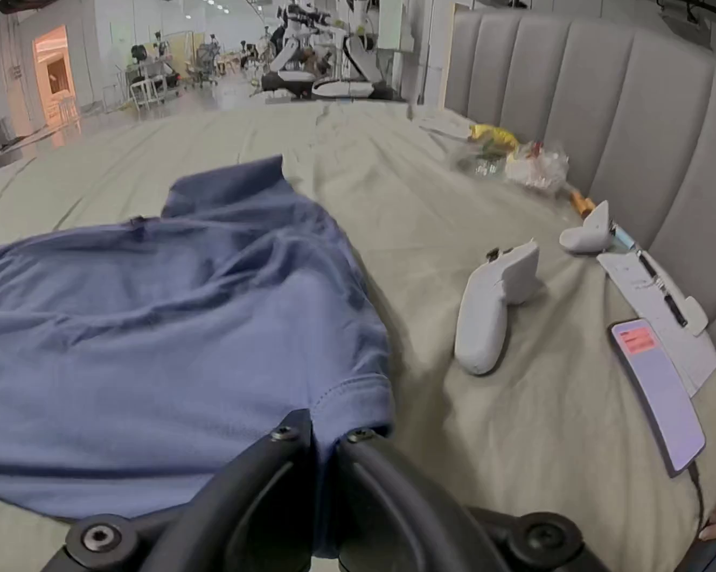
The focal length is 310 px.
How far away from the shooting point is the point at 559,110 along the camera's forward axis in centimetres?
47.0

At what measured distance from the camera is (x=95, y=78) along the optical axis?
131.82 inches

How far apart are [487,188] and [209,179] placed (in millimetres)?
378

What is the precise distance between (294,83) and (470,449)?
3.933m

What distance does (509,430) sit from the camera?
168 millimetres

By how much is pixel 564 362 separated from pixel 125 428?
30.8cm

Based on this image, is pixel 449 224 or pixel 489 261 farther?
pixel 449 224

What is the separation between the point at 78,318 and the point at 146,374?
0.310 feet

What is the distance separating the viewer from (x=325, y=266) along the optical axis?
0.214 m

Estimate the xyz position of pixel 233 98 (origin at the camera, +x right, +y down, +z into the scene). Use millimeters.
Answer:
(-1725, -2716, 3593)

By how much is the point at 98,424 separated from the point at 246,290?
0.140m

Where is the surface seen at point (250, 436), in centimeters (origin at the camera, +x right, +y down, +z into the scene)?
(-5.3, 7.7, 13.7)

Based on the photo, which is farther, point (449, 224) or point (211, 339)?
point (449, 224)

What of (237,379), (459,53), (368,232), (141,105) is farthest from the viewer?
(141,105)

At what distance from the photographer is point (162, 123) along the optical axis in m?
0.636

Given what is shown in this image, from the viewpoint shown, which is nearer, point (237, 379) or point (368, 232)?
point (237, 379)

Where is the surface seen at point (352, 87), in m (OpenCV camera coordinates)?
(-0.007, -1.769, 2.362)

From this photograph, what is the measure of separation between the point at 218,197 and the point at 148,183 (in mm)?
169

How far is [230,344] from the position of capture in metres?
0.177

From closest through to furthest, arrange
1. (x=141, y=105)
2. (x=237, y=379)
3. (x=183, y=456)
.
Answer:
(x=183, y=456) < (x=237, y=379) < (x=141, y=105)

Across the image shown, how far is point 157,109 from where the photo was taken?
10.990 feet

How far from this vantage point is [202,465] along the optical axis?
124 millimetres

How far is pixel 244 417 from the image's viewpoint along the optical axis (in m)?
0.145
